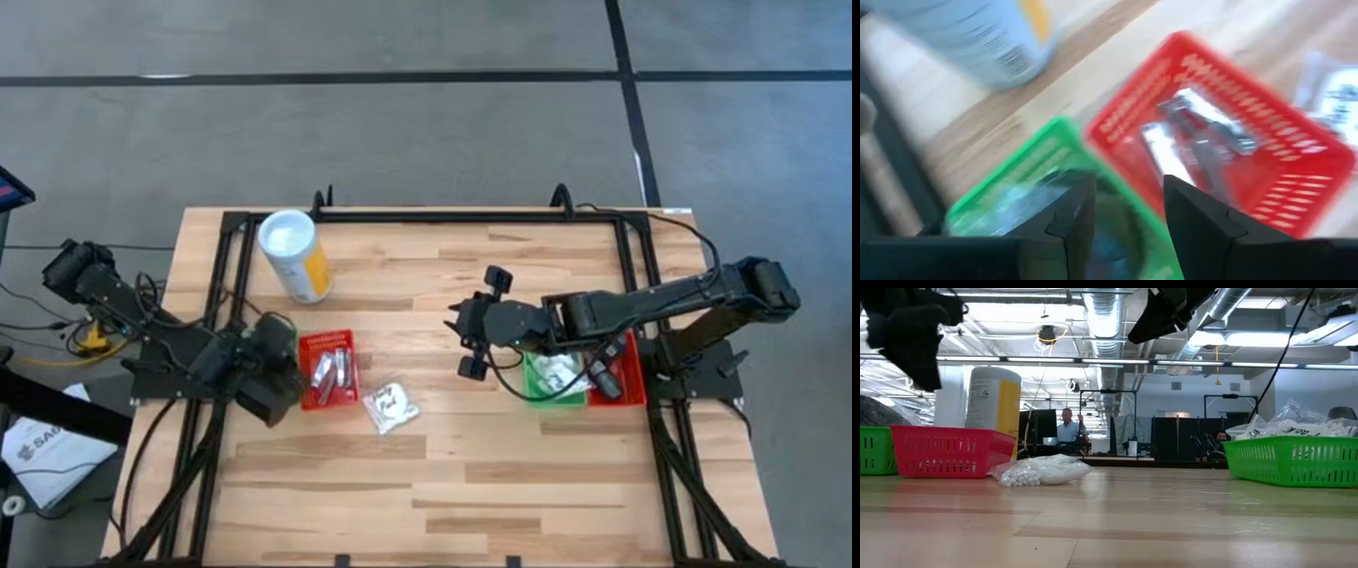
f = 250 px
In the left-right direction, the green tray near (1027,159) is displaced from the claw by 0.07 m left.
In the pointing direction, the distance still to close between the jaws and the green tray near (1027,159) is 0.08 m.
